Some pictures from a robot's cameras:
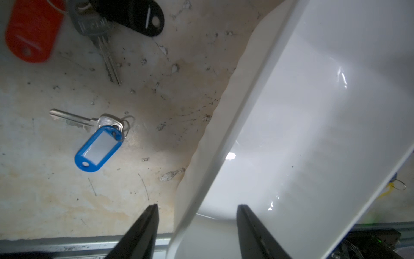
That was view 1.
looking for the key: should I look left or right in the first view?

left

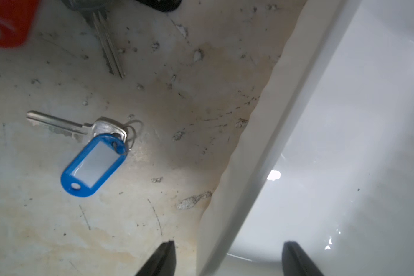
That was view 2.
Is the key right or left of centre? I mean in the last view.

left

